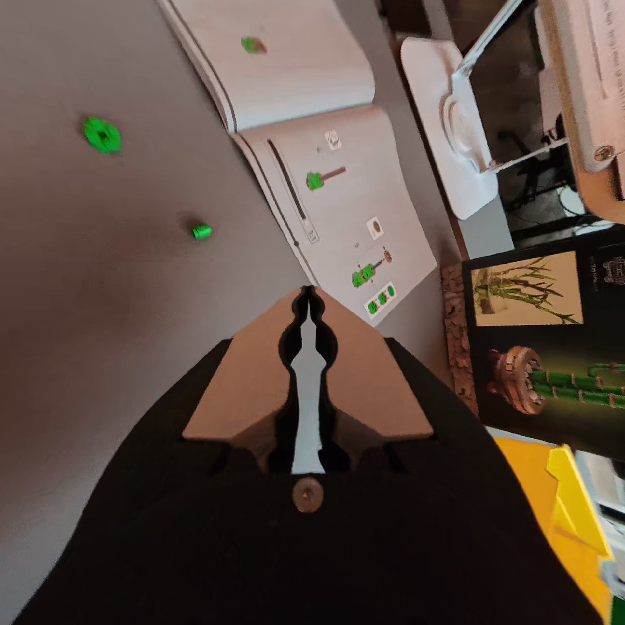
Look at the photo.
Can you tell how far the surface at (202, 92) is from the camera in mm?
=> 179
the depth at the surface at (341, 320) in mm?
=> 106
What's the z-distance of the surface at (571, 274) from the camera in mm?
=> 230
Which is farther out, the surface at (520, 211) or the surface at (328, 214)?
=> surface at (520, 211)
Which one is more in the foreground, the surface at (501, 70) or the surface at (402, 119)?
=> surface at (402, 119)
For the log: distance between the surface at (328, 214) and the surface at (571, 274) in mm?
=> 220
